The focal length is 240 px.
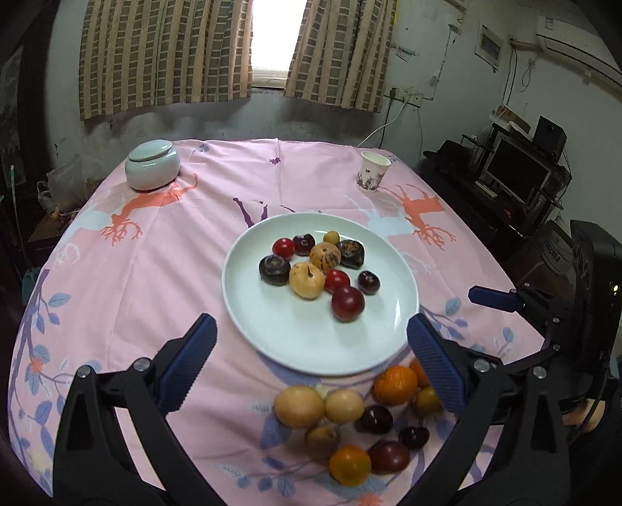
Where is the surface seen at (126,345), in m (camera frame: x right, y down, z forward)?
(-0.216, 0.116, 0.201)

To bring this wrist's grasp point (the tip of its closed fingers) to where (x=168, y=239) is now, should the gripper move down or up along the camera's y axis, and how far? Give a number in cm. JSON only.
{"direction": "up", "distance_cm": 4.7}

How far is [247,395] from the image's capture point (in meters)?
0.200

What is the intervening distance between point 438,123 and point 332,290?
1414 mm

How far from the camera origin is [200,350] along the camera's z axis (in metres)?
0.090

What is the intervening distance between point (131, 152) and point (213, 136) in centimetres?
72.4

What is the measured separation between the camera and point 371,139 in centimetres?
118.5

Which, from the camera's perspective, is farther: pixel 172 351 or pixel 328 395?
pixel 328 395

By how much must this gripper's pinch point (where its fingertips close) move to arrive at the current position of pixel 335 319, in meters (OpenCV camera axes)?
(0.030, 0.054, 0.152)

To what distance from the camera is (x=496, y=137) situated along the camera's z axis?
3.579 ft

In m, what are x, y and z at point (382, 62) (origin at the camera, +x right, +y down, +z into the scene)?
(0.327, -0.838, 0.814)

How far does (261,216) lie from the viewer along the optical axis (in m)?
0.405

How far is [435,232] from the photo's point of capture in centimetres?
45.3

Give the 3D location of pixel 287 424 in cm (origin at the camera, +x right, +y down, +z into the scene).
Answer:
(-2.1, 16.0, 17.1)

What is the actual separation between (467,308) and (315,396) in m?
0.285

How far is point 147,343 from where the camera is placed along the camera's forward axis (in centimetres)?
21.2

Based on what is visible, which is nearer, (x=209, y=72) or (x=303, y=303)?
(x=303, y=303)

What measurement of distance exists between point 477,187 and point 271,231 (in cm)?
114.5

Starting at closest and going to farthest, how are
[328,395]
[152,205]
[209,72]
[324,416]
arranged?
[324,416] < [328,395] < [152,205] < [209,72]

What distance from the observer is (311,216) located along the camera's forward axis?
0.383 meters

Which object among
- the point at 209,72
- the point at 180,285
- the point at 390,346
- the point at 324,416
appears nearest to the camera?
the point at 324,416

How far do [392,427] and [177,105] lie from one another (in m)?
1.317

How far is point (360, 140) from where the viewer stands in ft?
3.937

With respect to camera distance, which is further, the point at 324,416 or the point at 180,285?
the point at 180,285

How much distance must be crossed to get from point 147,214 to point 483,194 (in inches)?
51.86

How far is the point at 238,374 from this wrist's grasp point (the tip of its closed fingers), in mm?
148

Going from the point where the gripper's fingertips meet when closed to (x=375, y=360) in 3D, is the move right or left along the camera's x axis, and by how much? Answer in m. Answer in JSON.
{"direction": "right", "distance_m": 0.067}
